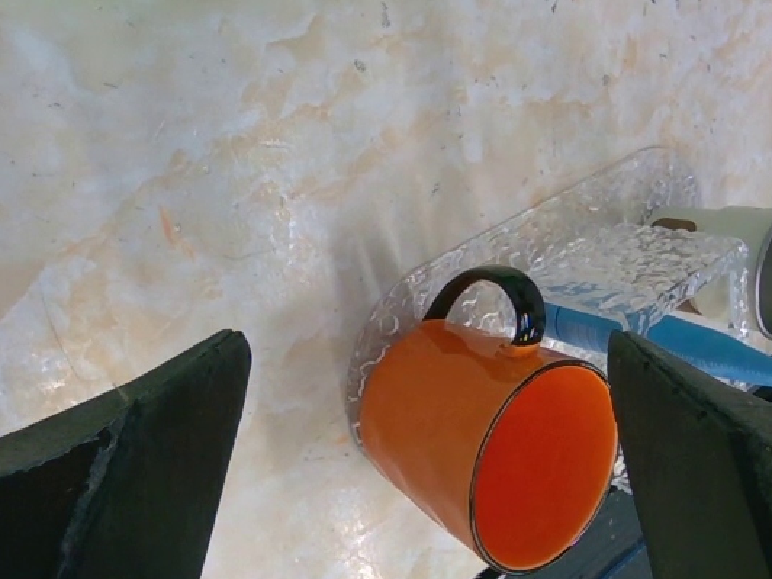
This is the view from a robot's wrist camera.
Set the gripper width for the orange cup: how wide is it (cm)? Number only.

11.1

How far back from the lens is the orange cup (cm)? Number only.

24.6

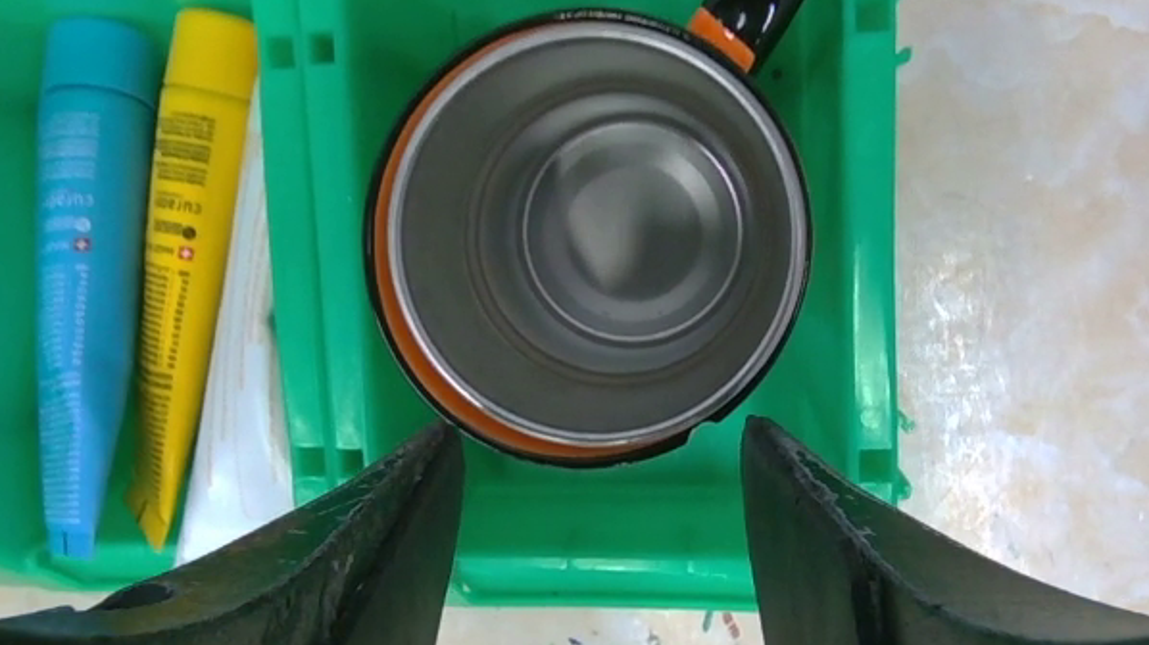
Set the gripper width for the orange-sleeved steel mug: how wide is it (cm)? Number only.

8.1

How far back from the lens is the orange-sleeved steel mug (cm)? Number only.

16.5

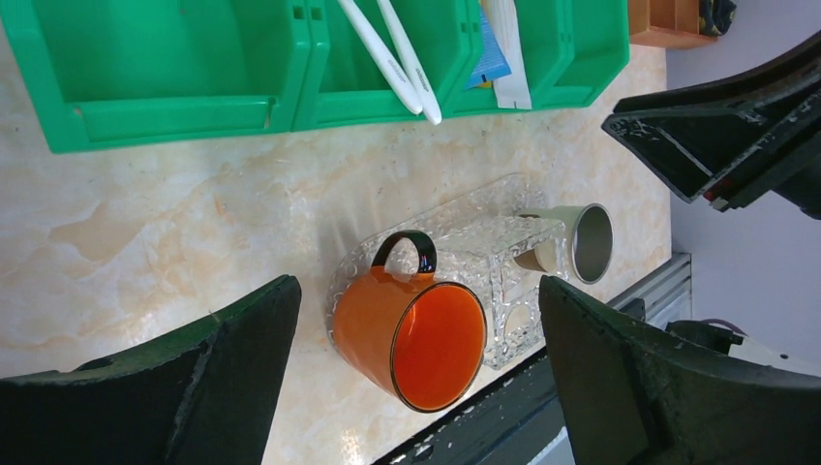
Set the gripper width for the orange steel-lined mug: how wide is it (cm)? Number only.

11.0

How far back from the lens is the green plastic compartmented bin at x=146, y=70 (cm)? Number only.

24.0

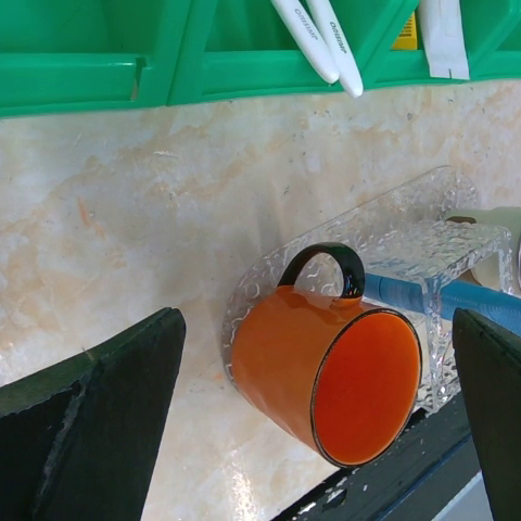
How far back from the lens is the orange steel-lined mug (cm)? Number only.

23.1

